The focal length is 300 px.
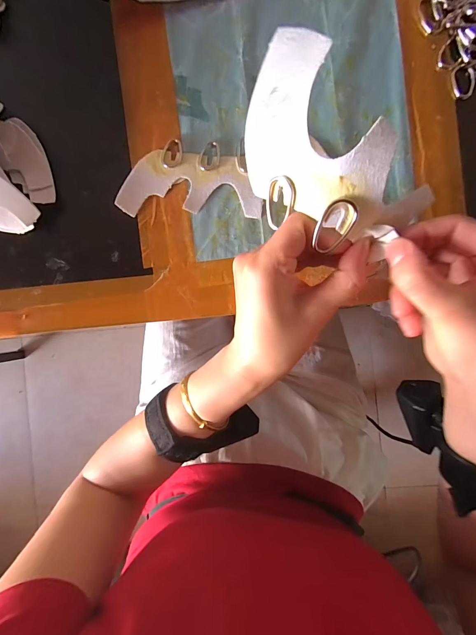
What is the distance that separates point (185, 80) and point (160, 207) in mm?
121

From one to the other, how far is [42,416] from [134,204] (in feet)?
3.509

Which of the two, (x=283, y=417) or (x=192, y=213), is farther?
(x=283, y=417)

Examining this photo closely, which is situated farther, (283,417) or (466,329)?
(283,417)

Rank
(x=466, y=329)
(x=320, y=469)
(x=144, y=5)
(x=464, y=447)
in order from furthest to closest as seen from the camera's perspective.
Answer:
(x=320, y=469) > (x=144, y=5) > (x=464, y=447) > (x=466, y=329)

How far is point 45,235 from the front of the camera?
294mm

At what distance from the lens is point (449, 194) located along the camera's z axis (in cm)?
26.9

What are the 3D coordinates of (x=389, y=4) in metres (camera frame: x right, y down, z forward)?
(0.136, -0.281, 0.272)

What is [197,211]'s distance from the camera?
11.14 inches

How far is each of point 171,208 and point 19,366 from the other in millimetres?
1074

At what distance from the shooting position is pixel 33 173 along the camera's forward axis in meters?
0.286

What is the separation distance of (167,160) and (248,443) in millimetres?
316

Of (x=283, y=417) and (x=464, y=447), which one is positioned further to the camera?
(x=283, y=417)

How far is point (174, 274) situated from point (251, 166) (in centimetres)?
13.0

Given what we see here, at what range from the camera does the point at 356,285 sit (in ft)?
0.615

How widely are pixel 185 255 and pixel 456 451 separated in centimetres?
26.9

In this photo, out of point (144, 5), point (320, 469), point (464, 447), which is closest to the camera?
point (464, 447)

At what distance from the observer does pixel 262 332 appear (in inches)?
7.82

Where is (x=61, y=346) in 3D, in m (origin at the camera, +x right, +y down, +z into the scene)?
(-0.617, 0.103, 1.059)

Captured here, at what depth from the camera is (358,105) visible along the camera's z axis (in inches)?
10.75

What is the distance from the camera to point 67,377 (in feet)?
3.477

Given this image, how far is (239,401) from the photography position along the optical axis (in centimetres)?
22.5

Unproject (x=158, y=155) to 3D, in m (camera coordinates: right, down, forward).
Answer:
(-0.074, -0.151, 0.283)
